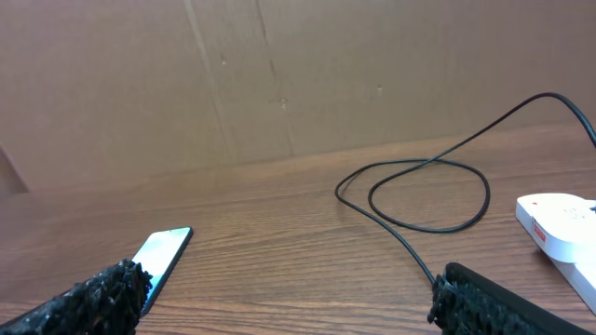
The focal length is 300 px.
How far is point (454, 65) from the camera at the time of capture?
20.39 inches

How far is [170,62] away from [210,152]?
20.6 centimetres

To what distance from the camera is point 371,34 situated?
524 mm

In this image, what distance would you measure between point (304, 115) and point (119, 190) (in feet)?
1.581

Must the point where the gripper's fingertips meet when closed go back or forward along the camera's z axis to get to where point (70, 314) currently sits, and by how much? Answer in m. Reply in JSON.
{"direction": "back", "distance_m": 0.031}

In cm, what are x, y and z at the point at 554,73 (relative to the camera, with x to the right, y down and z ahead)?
(42.7, -15.2, 49.3)

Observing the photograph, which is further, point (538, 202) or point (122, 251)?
point (122, 251)

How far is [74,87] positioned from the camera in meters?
0.695

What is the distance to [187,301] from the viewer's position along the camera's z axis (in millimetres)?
345

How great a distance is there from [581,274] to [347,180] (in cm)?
30.7

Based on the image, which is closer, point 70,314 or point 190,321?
point 70,314

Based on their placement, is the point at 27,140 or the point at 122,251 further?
the point at 27,140

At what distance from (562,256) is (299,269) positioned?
0.803 feet

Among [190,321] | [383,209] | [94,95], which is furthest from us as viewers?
[94,95]

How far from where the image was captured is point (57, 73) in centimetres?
68.8

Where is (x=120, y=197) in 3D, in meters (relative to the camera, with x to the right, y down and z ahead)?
(-0.395, 0.071, 0.679)

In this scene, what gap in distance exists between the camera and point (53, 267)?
48.0 cm

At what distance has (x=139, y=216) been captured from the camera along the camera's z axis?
573 mm

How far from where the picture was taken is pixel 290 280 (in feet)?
1.106

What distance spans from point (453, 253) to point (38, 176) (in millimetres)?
1040

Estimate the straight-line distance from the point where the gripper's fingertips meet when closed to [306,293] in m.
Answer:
0.242

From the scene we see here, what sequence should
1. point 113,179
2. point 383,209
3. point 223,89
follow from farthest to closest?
1. point 113,179
2. point 223,89
3. point 383,209

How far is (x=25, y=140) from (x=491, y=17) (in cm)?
109.1

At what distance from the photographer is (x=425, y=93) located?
1.796 feet

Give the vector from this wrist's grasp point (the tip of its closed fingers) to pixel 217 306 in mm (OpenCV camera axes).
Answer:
(-85, 119, 234)

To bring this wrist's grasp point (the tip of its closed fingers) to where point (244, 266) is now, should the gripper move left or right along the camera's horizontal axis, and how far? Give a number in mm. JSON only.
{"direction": "left", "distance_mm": 63}

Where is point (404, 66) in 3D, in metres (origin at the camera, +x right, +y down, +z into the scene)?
(0.194, -0.177, 0.535)
